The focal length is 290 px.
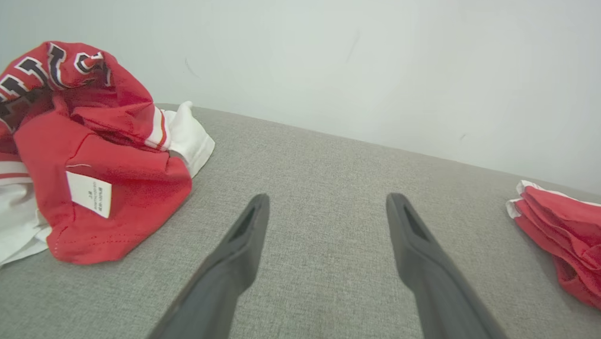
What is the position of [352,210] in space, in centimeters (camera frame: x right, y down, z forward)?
(5.1, 4.0, 27.4)

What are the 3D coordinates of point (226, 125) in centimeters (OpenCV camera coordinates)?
(-10.5, -6.2, 42.5)

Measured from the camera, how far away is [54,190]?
201 millimetres

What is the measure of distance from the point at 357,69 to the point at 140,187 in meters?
0.466

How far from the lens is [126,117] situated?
9.50 inches

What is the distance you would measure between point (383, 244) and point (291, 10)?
0.480 metres

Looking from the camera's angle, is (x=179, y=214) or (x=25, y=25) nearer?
(x=179, y=214)

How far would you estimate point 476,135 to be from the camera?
57.8 centimetres

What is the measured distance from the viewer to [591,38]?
1.539 feet

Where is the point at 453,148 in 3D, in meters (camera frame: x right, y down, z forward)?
(0.334, -0.046, 0.598)

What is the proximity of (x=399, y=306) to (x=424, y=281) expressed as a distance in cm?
14.2

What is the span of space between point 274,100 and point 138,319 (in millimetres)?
509

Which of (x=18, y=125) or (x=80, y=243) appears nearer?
(x=80, y=243)

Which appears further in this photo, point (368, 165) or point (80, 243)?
point (368, 165)

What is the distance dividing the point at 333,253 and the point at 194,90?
1.760 ft

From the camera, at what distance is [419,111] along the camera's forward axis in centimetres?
57.9

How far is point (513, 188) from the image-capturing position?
37.5cm

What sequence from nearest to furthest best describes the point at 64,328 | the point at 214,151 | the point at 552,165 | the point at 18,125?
the point at 64,328 → the point at 18,125 → the point at 214,151 → the point at 552,165

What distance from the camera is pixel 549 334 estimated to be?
0.180 meters

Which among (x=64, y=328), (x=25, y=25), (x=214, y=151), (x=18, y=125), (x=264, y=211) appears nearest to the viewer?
(x=264, y=211)

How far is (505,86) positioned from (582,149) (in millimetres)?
234

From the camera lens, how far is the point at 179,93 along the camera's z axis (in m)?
0.645

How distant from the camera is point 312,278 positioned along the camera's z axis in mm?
205
